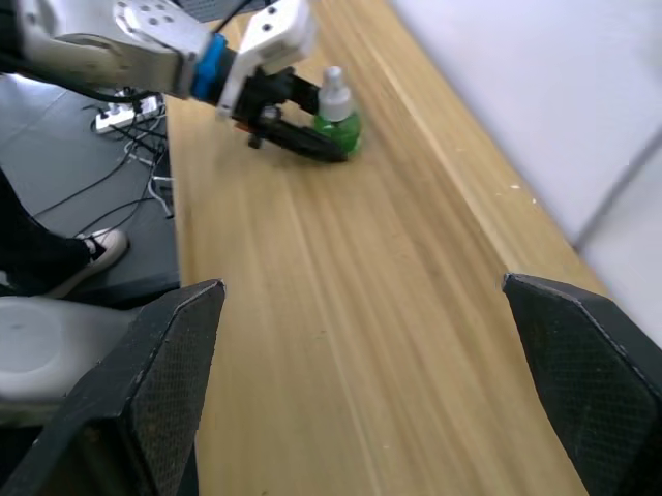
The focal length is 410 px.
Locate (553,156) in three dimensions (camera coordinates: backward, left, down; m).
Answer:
(-0.314, -0.174, -0.072)

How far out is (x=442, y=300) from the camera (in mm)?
299

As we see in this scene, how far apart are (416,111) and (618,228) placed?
0.221 m

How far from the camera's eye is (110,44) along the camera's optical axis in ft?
0.860

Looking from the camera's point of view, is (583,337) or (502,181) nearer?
(583,337)

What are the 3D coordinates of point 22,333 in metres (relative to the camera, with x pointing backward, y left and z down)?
(-0.333, 0.259, 0.071)

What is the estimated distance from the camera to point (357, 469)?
0.241 meters

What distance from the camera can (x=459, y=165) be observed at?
37.1 cm

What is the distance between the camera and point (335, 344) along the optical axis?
286 mm

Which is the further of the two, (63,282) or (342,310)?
(63,282)

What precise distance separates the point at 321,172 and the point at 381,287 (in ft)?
0.431

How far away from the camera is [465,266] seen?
0.313 m

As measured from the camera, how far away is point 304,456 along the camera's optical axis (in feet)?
0.812

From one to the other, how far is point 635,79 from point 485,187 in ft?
0.451

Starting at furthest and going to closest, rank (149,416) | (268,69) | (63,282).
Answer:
1. (63,282)
2. (268,69)
3. (149,416)

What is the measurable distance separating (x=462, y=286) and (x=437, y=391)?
0.081 meters

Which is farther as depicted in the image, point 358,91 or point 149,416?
point 358,91

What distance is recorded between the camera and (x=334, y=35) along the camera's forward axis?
1.645 ft

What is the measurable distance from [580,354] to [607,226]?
25.8 centimetres

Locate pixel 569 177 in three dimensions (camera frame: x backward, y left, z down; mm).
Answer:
(-303, -179, -54)

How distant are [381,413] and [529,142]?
0.821 ft

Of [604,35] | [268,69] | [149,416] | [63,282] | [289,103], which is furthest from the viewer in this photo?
[63,282]

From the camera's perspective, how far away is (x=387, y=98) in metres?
0.429
